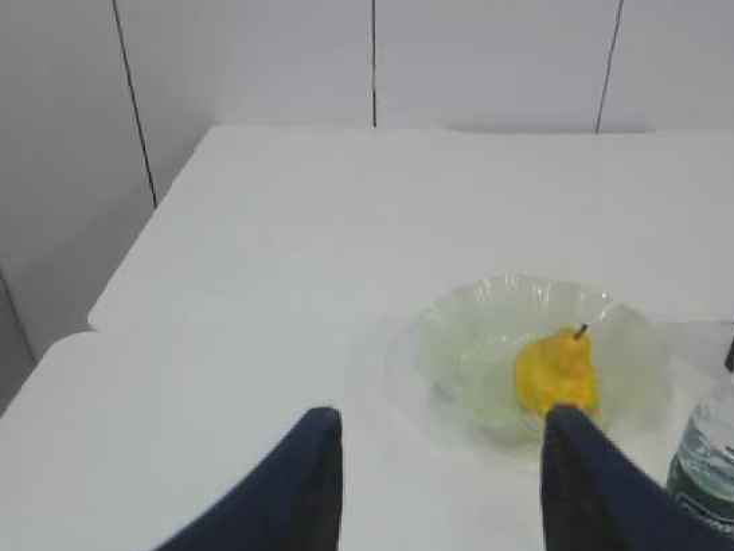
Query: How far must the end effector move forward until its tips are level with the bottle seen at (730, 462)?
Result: ~0.223 meters.
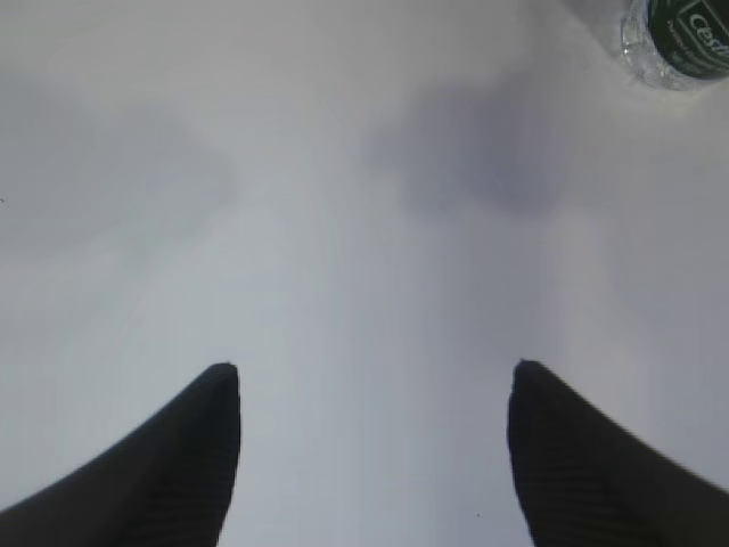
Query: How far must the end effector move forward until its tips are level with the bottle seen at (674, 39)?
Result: ~0.166 meters.
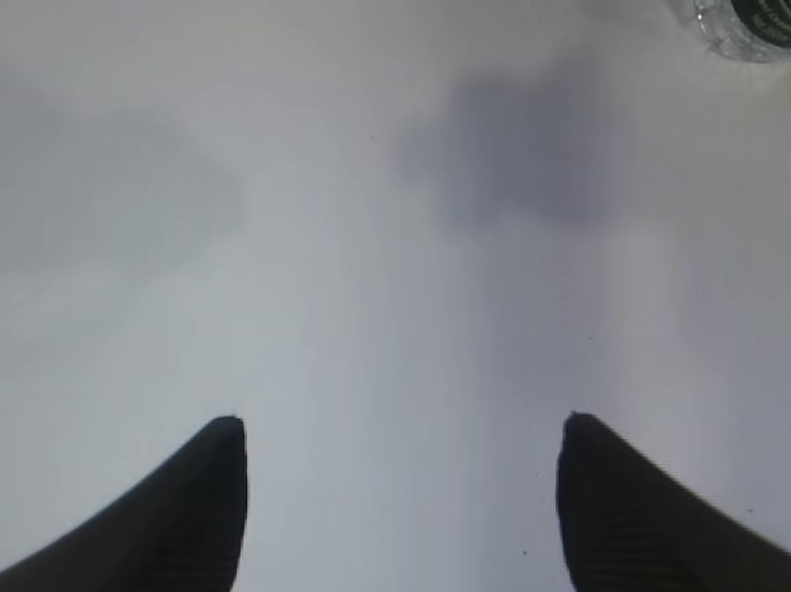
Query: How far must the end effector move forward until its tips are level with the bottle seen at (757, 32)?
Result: ~0.176 meters.
